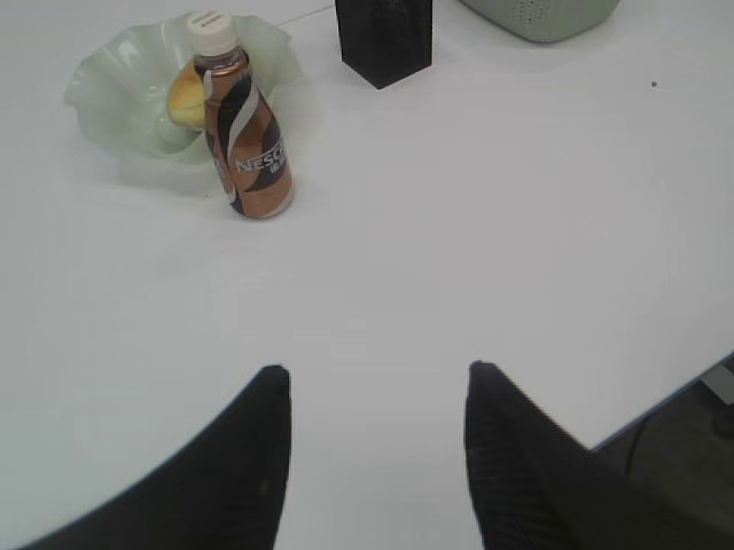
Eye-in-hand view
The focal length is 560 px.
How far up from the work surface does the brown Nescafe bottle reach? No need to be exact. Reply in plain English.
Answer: Its top is 0.16 meters up.
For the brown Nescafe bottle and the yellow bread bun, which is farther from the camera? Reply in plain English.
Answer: The yellow bread bun is farther.
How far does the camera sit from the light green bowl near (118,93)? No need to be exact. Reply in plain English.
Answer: About 0.56 meters from the camera.
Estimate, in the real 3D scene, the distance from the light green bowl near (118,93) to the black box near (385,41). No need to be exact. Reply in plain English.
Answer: ~0.27 meters
